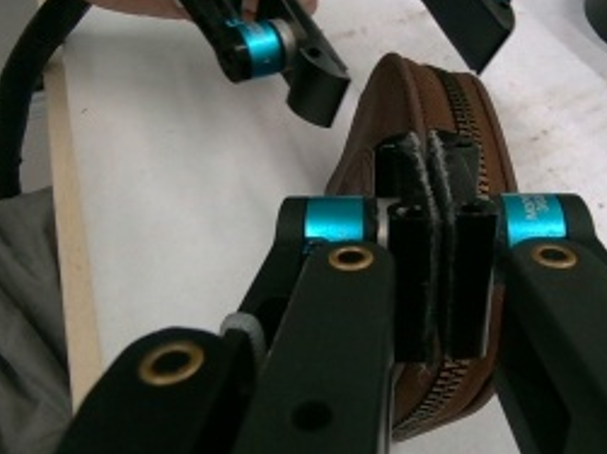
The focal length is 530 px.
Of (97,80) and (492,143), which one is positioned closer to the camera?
(492,143)

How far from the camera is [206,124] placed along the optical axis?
0.882 ft

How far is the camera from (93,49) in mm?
327

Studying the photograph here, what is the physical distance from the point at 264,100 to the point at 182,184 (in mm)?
66

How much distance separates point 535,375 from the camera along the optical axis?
2.76 inches

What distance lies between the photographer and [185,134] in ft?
0.874

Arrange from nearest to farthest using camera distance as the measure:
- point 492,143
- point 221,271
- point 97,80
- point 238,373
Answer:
point 238,373, point 492,143, point 221,271, point 97,80

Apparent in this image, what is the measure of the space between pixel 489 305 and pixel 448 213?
0.063ft

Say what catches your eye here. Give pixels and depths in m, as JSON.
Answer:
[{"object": "pouch", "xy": [436, 107], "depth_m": 0.119}]

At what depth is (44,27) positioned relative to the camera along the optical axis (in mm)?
296

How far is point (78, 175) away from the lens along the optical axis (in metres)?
0.258

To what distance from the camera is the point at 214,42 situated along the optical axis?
0.508 ft

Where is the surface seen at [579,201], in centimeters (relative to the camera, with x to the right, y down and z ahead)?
(4.7, -0.4, 8.4)

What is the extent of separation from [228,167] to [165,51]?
113 mm

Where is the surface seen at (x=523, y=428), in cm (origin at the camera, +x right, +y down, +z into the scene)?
(3.2, 3.0, 7.4)

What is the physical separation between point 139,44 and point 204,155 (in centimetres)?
11.6

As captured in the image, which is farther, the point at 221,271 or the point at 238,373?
the point at 221,271

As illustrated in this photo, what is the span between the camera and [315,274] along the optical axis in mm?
72
